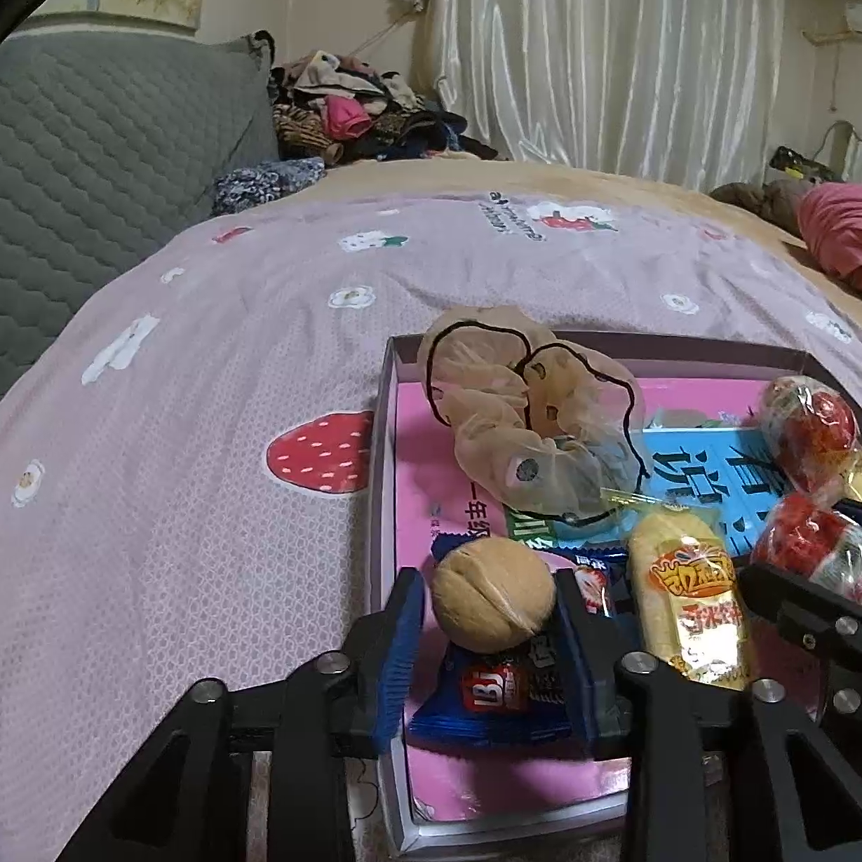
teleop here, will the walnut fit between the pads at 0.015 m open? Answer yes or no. No
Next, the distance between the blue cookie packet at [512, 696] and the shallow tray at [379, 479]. Close to 0.095 m.
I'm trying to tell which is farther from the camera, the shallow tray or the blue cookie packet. Farther: the shallow tray
